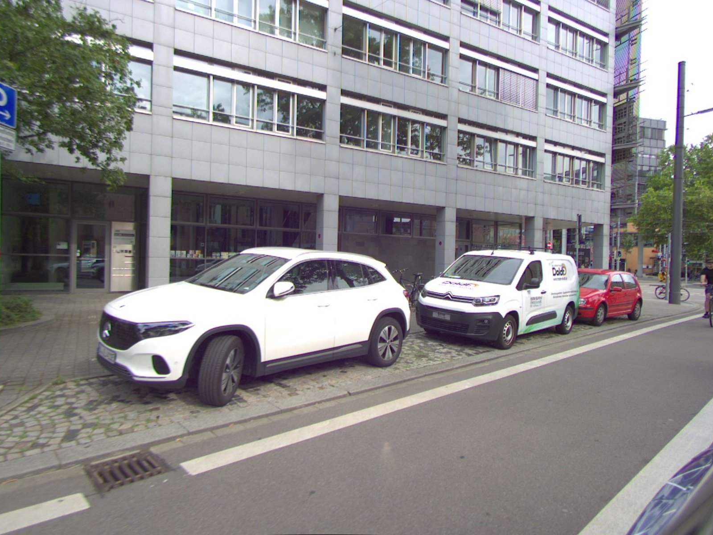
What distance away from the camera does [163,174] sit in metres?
13.1

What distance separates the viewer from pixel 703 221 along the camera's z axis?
64545 millimetres

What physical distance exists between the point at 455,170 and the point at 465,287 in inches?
482

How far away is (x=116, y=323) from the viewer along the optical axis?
4326mm

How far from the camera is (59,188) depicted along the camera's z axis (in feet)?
52.7

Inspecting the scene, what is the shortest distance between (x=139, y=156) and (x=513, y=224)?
22.6 metres

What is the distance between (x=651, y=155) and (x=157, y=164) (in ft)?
287

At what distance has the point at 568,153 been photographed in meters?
24.2

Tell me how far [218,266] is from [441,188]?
1465cm

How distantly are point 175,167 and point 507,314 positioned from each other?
10.5 m

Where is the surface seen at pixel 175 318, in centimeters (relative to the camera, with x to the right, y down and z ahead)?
(-178, 48, 424)

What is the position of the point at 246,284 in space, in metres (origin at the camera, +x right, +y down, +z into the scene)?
(-1.30, 0.19, 5.14)

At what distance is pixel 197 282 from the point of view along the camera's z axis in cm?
528

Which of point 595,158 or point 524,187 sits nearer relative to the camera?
point 524,187

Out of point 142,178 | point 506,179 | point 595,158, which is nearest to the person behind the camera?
point 142,178

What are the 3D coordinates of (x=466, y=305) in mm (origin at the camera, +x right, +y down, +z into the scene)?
(1961, 647, 8109)

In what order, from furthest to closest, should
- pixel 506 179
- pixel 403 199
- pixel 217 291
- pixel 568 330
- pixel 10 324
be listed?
pixel 506 179, pixel 403 199, pixel 568 330, pixel 10 324, pixel 217 291

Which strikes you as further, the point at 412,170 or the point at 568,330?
the point at 412,170

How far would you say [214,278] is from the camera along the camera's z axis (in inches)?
217

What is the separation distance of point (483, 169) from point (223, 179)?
39.3ft

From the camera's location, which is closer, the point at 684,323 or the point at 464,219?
the point at 684,323

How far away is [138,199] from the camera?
17.2 metres

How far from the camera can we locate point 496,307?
8.03 meters
